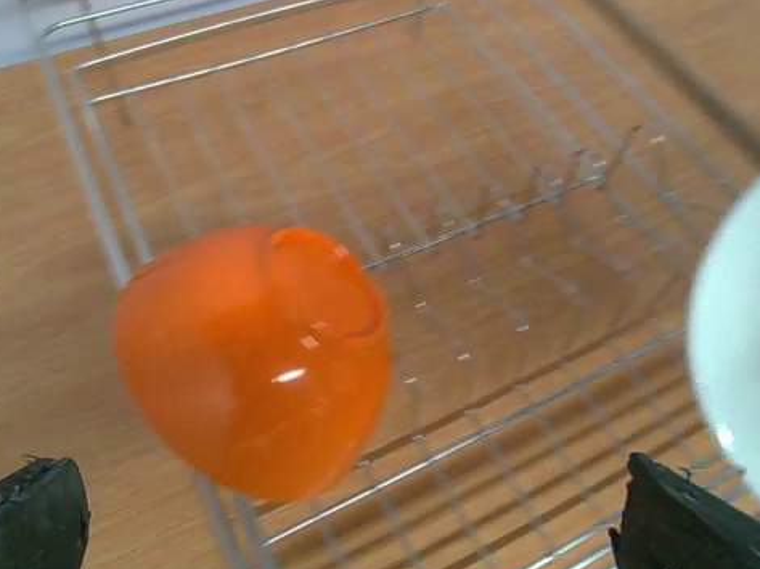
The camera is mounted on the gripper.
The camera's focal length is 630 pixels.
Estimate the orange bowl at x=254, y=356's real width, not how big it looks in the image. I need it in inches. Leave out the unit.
3.9
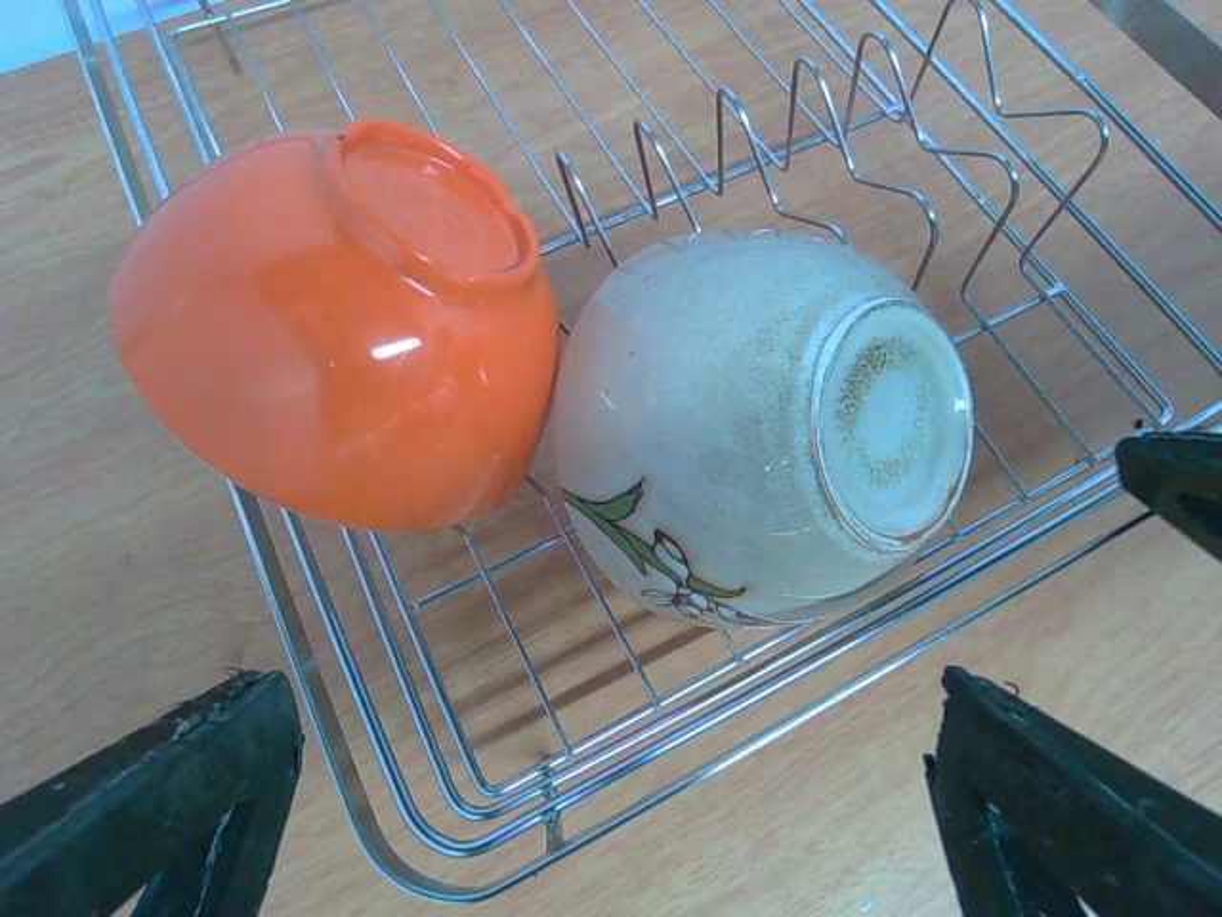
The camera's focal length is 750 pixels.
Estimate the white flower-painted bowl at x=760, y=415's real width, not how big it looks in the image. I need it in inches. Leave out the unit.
4.2
